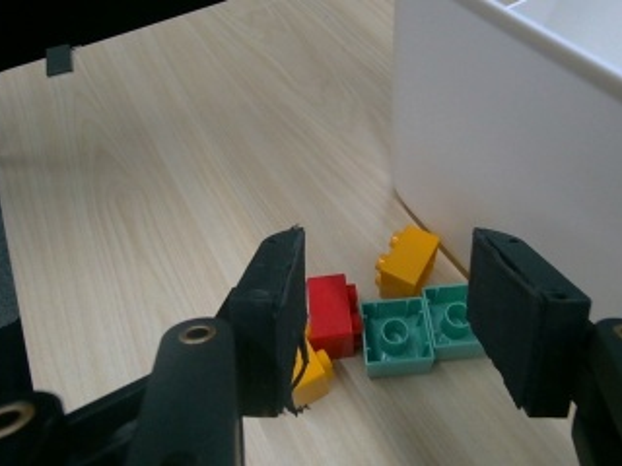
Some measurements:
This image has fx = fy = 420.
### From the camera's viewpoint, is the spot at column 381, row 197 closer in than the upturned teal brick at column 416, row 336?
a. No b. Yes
a

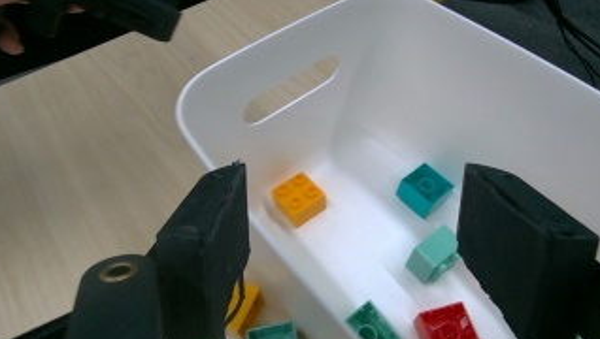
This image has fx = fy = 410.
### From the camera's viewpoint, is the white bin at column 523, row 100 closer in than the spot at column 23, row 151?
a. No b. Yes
b

